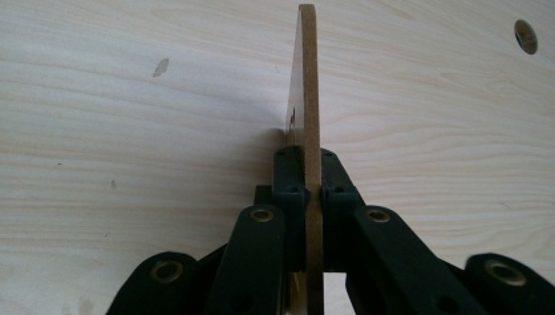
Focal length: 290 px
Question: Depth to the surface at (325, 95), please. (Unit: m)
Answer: about 0.24m

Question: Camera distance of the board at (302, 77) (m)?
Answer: about 0.09m

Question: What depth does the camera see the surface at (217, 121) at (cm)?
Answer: about 20cm

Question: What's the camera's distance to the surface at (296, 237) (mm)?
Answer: about 82mm

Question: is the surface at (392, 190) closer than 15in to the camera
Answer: yes

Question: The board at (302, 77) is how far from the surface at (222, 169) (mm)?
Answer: about 121mm

